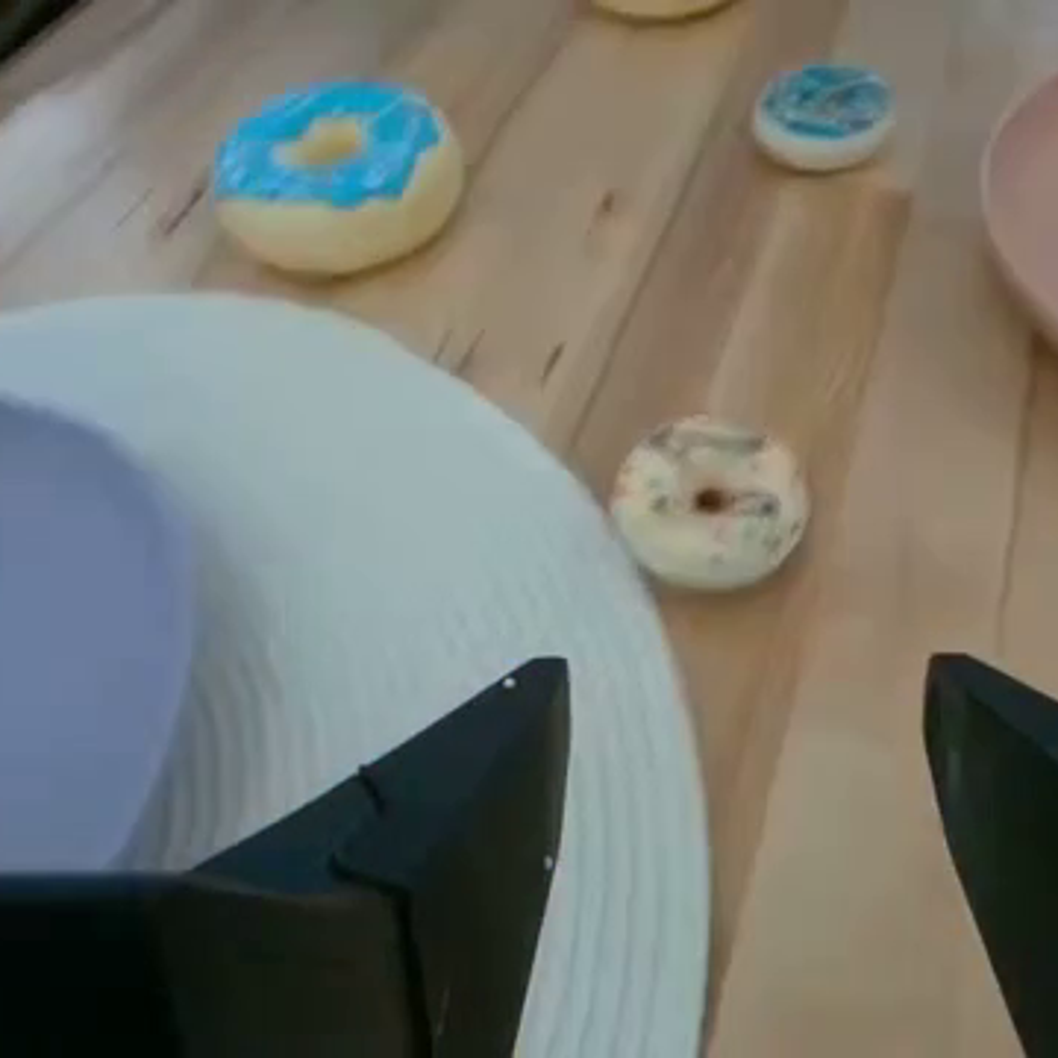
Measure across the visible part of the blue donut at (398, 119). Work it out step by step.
Actual size: about 7.1 cm
Edge pixels: (221, 145), (436, 145)
Size in pixels = 436 - 221 = 215 px
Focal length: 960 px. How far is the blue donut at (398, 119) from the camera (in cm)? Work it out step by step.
Depth = focal length * actual size / size in pixels = 960 * 7.1 / 215 = 31.7 cm
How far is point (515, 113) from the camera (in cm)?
36.7
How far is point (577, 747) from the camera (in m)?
0.21
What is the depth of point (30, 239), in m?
0.33
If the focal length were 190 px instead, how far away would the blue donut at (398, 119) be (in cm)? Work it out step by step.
Depth = focal length * actual size / size in pixels = 190 * 7.1 / 215 = 6.3 cm
